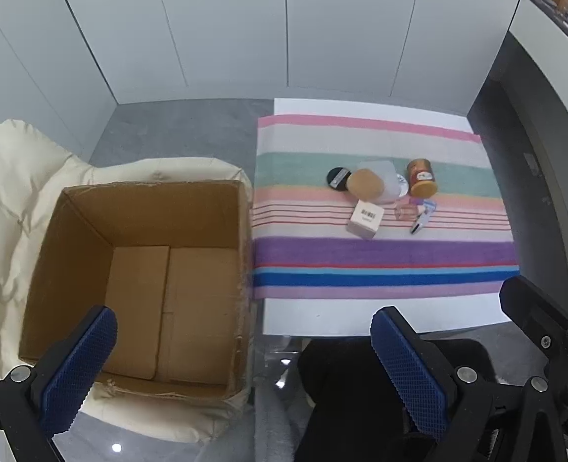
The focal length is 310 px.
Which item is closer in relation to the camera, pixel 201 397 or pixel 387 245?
pixel 201 397

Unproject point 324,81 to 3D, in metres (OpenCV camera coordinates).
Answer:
(0.194, -0.644, 1.211)

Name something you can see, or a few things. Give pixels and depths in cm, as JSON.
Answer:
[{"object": "jar", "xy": [422, 178], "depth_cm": 55.4}, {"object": "box", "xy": [365, 218], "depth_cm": 52.1}]

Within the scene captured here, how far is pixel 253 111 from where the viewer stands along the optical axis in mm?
1303

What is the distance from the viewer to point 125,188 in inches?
15.71

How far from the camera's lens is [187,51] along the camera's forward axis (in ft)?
3.54

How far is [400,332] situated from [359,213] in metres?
0.44

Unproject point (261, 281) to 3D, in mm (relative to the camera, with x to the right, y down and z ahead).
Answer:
(-37, 86, 518)

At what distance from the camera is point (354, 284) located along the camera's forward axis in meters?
0.52

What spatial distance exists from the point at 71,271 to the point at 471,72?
154.6 cm

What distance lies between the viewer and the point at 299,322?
491 millimetres

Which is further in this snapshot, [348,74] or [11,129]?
[348,74]

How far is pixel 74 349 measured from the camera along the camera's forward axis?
73 mm

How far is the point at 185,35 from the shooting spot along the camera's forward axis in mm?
1004

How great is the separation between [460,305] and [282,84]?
1.14 m

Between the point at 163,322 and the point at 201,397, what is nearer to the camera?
the point at 201,397

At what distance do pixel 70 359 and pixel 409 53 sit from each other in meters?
1.34

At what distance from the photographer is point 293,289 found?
0.51 meters
